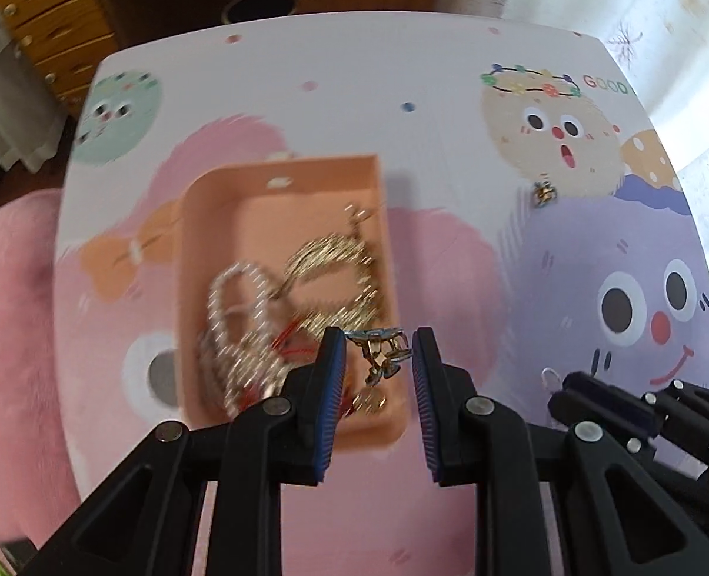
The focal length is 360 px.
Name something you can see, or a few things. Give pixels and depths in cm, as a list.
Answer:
- small gold-and-blue earring [381,353]: 13.4 cm
- cartoon table mat [596,233]: 27.3 cm
- pink jewelry box [283,187]: 24.8 cm

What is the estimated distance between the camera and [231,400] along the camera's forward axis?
0.700ft

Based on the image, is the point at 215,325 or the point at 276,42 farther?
the point at 276,42

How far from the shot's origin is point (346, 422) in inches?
9.08

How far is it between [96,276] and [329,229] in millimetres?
199

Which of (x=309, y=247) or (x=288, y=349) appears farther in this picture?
(x=309, y=247)

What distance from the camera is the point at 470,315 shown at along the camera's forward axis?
25.4 centimetres

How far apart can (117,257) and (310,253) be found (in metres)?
0.162

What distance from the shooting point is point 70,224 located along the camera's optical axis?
0.250 meters

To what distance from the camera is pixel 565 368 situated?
248 millimetres

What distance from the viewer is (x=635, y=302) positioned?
262 mm

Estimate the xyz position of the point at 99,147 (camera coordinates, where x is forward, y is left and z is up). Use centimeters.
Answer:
(26.6, 25.0, 12.3)

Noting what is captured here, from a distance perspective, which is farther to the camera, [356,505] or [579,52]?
[579,52]

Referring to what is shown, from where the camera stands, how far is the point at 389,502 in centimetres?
22.4

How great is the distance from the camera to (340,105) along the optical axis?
285 mm

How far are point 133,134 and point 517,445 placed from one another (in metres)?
0.360

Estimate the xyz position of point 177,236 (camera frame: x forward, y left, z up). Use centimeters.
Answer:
(20.5, 11.1, 2.9)

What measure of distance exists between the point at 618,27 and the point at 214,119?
1.755 feet
